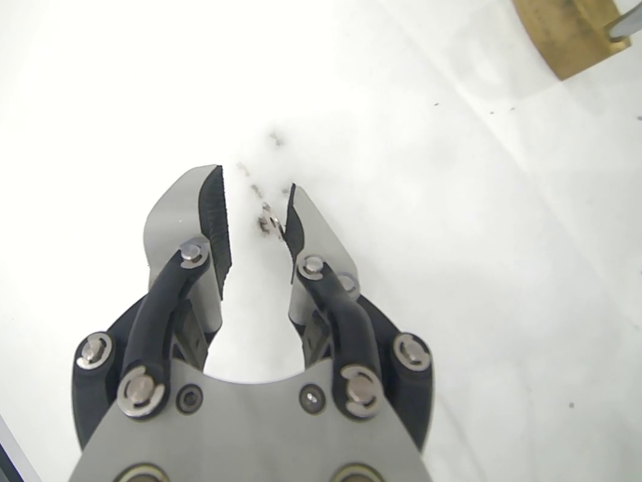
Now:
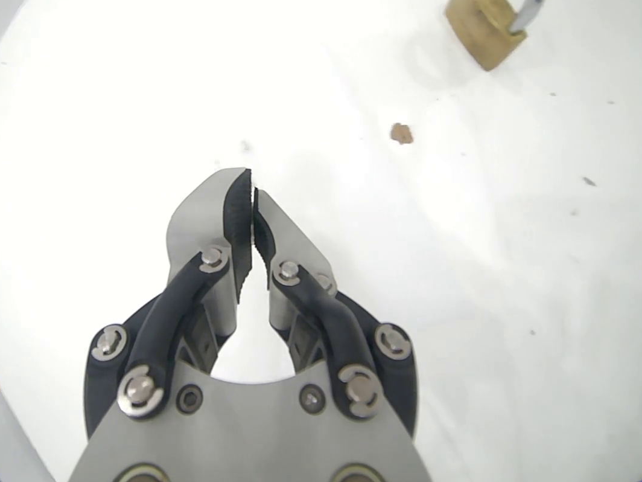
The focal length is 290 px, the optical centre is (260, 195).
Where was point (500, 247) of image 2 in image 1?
[550, 308]
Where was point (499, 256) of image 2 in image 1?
[547, 318]
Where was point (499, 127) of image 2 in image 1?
[570, 156]
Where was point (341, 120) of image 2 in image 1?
[362, 133]
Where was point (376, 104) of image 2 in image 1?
[410, 114]
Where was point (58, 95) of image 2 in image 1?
[28, 81]
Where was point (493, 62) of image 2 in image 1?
[572, 70]
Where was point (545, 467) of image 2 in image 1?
out of view
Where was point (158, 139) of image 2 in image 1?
[139, 142]
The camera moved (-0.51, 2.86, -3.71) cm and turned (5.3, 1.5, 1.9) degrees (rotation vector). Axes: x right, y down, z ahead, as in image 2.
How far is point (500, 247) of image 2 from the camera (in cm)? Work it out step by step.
In image 1: (550, 308)
Lens distortion: too large to triangulate
Estimated depth ≈ 15.8 cm
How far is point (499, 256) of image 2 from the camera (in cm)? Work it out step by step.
In image 1: (547, 318)
Lens distortion: too large to triangulate
Estimated depth ≈ 15.8 cm
